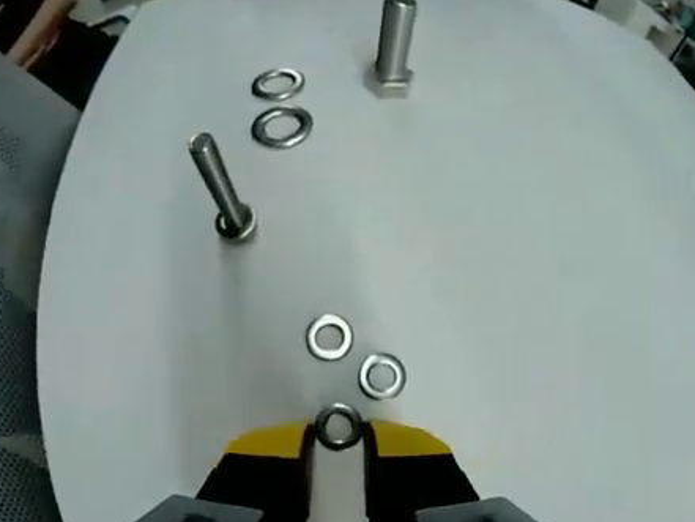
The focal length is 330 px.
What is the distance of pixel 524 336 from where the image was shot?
139 millimetres

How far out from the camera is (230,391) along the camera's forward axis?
124mm

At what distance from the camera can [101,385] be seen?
0.12 m

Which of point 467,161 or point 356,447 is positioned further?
point 467,161

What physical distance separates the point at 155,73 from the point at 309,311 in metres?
0.24

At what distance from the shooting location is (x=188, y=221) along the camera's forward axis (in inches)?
6.11

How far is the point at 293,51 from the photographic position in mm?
222

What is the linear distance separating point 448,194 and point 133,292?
16.9 cm

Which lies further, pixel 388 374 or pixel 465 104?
pixel 465 104

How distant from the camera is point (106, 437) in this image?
0.11 m

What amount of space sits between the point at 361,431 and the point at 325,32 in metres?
0.29

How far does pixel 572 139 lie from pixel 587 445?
0.693ft

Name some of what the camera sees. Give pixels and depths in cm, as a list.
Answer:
- white table (557, 213): 17.0 cm

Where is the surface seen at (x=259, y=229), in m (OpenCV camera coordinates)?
(-0.042, -0.015, 0.155)

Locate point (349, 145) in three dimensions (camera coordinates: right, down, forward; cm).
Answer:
(0.1, -6.5, 17.9)

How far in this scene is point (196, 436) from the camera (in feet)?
0.38

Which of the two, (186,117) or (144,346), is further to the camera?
(186,117)

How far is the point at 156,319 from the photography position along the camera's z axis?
13.4cm
